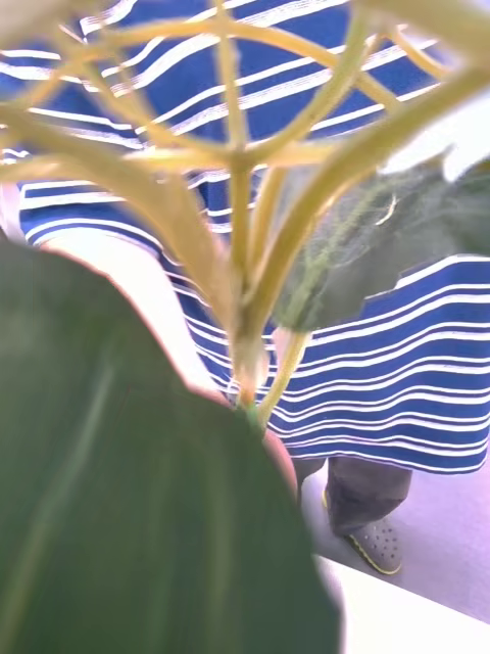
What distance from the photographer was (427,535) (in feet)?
3.743

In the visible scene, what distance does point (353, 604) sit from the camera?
0.431 m

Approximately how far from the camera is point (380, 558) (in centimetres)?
108.5

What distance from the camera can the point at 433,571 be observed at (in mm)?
1075

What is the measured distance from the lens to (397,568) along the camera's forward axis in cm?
107.7

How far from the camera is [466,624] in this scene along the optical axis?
408mm

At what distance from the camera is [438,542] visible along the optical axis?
1127 mm

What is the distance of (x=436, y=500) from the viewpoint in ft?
3.973
